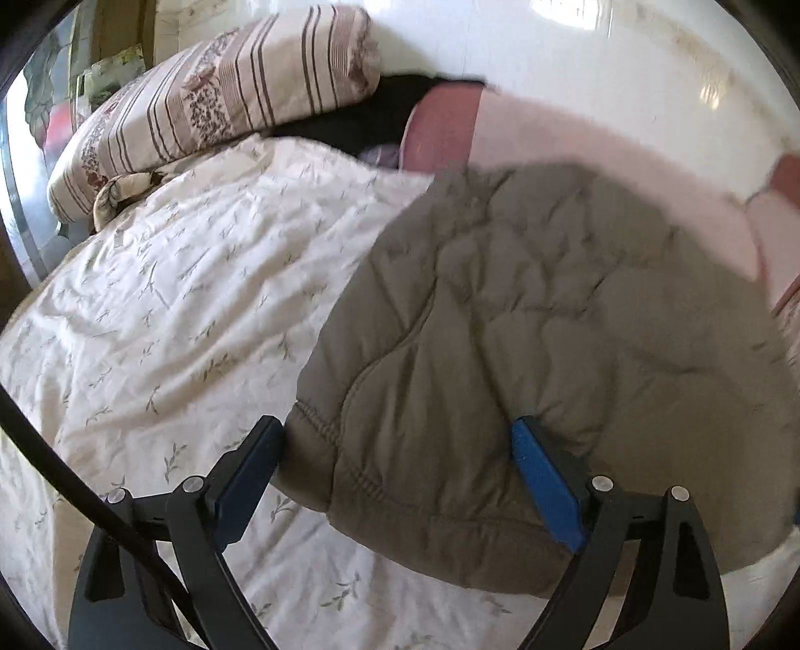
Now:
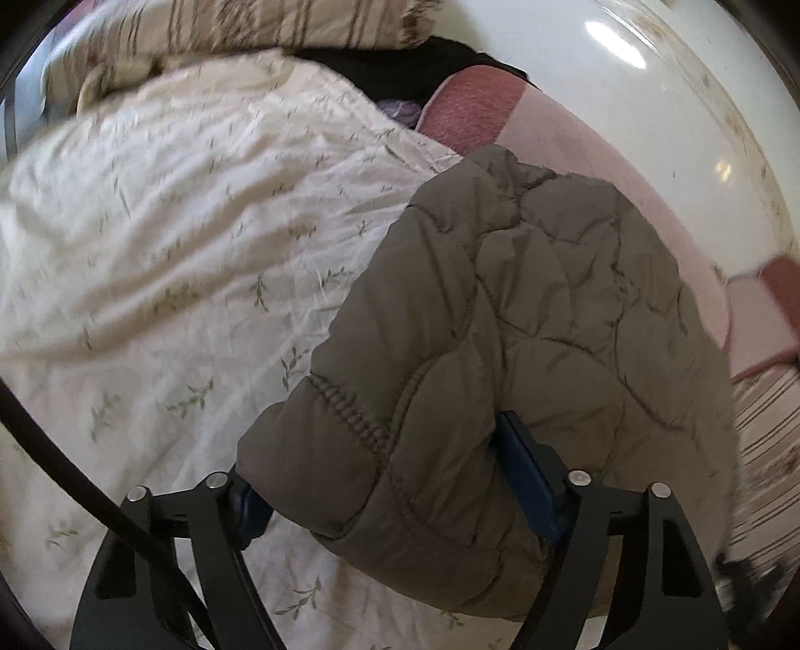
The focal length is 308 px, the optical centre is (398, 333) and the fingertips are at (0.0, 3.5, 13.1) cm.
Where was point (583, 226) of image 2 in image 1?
[544, 211]
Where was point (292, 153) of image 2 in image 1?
[293, 226]
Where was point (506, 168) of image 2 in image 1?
[464, 181]
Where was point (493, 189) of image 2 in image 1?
[451, 206]
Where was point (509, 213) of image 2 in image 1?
[471, 220]
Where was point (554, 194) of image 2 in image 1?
[514, 189]
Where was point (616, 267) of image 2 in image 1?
[593, 234]
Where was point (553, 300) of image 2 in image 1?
[524, 278]
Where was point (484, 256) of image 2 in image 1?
[443, 264]
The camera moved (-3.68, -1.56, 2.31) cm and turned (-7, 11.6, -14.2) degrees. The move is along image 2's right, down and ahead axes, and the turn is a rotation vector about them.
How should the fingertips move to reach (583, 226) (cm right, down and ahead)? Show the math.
Same point in image 1: (544, 211)
Lens distortion: too large to triangulate
Estimated depth ≈ 17.5 cm
Right of the camera ≈ 12.8 cm
Down from the camera ≈ -7.4 cm
From the fingertips = (right, down, depth) − fingertips = (12.8, -7.4, 17.5) − (0.0, 3.5, 13.1) = (12.8, -10.9, 4.4) cm
Is that point where the fingertips would close? no
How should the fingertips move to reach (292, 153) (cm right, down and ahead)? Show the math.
Same point in image 1: (293, 226)
Lens distortion: too large to triangulate
Estimated depth ≈ 24.9 cm
Right of the camera ≈ -10.2 cm
Down from the camera ≈ -17.5 cm
From the fingertips = (right, down, depth) − fingertips = (-10.2, -17.5, 24.9) − (0.0, 3.5, 13.1) = (-10.2, -21.0, 11.8) cm
Is that point where the fingertips would close? no
